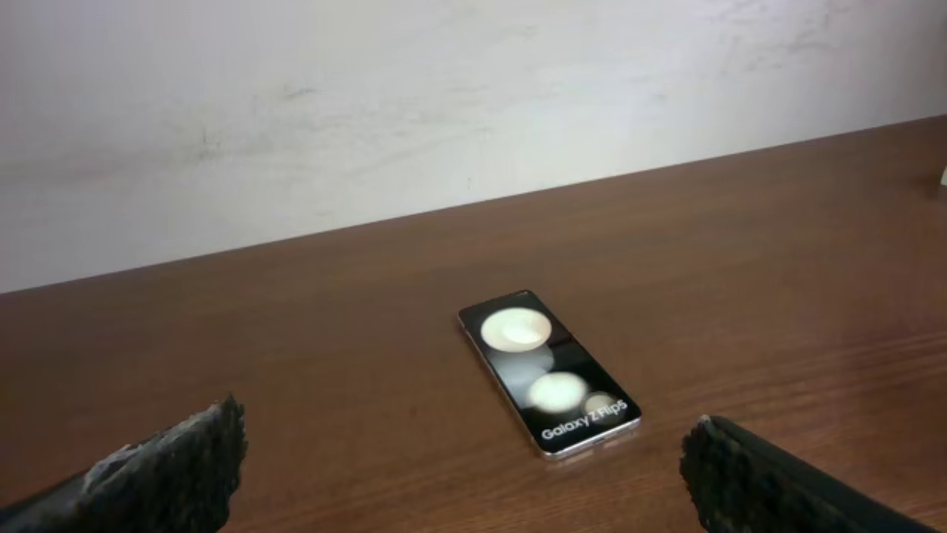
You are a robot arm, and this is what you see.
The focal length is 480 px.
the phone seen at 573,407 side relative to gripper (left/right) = right
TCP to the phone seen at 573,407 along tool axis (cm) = 16.9
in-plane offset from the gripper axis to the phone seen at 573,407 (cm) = right 6.5 and down 14.6
